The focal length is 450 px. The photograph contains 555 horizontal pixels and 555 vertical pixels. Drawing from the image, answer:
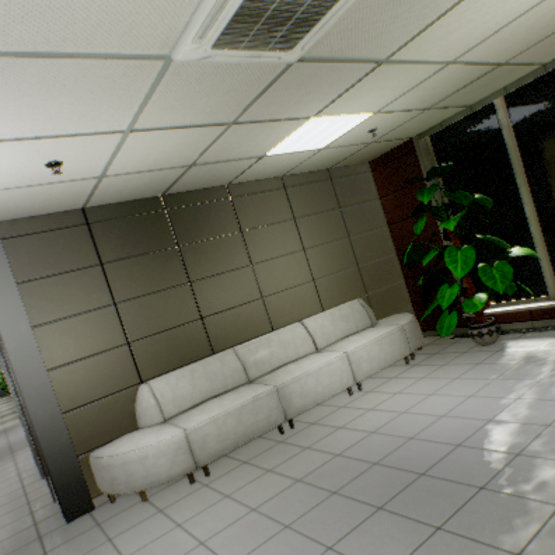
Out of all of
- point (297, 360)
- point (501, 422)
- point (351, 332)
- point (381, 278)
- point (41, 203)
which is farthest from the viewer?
point (381, 278)

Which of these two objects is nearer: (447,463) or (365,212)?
(447,463)

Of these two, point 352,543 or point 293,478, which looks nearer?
point 352,543

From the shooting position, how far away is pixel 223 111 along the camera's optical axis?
12.9 ft

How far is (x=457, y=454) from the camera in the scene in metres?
3.55

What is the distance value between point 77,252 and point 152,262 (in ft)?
2.86

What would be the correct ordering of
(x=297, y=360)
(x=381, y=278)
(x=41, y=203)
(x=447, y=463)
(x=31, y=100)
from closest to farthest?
(x=31, y=100) < (x=447, y=463) < (x=41, y=203) < (x=297, y=360) < (x=381, y=278)

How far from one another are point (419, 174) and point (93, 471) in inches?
250

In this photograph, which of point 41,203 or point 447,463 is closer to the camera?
point 447,463

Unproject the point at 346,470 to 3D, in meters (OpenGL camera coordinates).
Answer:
(0.61, -1.71, -3.86)

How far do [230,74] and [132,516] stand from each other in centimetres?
408

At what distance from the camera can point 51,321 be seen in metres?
4.90

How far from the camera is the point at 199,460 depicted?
462cm

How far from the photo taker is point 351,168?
312 inches

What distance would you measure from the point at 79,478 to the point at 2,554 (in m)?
0.96

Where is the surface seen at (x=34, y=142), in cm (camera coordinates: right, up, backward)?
(-179, 98, -335)

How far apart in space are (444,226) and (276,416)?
3.19 meters

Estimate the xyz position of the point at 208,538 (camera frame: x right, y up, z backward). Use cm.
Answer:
(-55, -208, -341)

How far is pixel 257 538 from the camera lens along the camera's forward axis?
320 centimetres

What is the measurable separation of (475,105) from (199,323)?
487 cm

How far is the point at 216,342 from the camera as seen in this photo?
5931mm

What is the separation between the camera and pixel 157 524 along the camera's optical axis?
154 inches

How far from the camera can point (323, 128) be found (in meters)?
5.32
